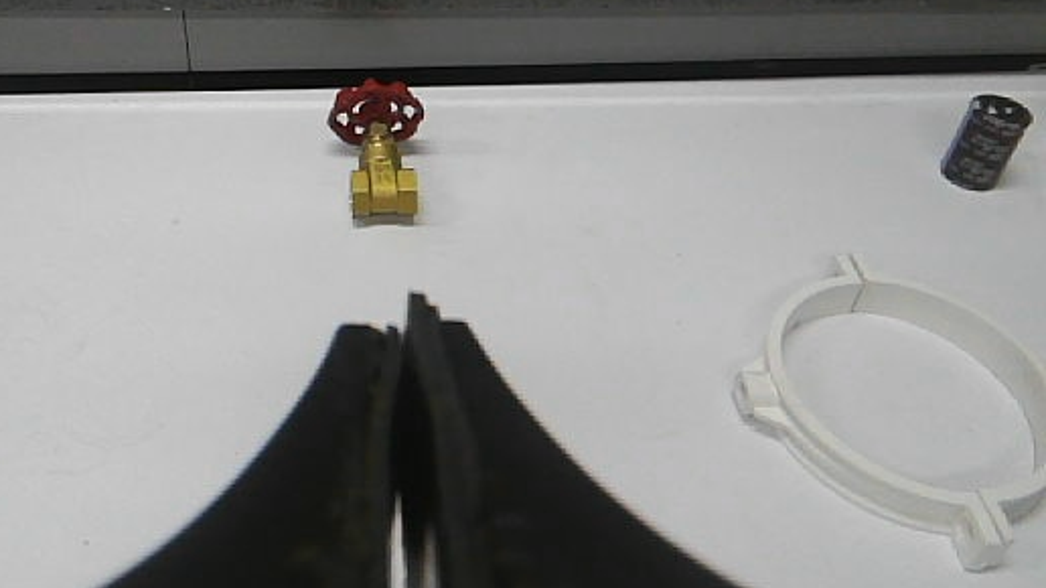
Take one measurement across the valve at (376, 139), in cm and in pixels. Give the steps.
Physical size ≈ 7.1 cm
Opposite edges: (376, 82), (376, 213)
Apparent size = 213 - 82 = 131 px
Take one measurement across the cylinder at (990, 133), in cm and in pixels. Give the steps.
Physical size ≈ 5.4 cm
Opposite edges: (963, 188), (1008, 97)
Apparent size = sqrt((1008 - 963)^2 + (188 - 97)^2) = 102 px
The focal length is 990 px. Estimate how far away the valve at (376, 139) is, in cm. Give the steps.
Distance = focal length * physical size / apparent size = 990 * 7.1 / 131 = 53.7 cm
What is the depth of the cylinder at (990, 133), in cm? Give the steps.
Distance = focal length * physical size / apparent size = 990 * 5.4 / 102 = 52.4 cm
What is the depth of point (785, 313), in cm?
44.9
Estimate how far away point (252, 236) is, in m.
0.501
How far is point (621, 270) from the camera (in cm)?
49.2
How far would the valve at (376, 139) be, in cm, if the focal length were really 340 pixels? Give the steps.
Distance = focal length * physical size / apparent size = 340 * 7.1 / 131 = 18.4 cm
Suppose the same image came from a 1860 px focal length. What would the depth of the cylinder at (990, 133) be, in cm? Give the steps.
Distance = focal length * physical size / apparent size = 1860 * 5.4 / 102 = 98.5 cm
